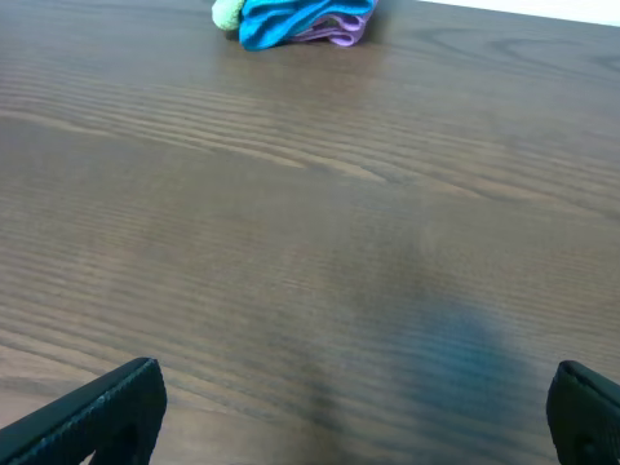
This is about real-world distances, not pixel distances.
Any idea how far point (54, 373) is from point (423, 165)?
26.8 cm.
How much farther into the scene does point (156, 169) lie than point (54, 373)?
9.9 cm.
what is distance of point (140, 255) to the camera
27.4 cm.
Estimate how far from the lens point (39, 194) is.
31.2 cm.
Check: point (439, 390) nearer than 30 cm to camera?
Yes.
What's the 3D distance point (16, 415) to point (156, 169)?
17.6 cm.
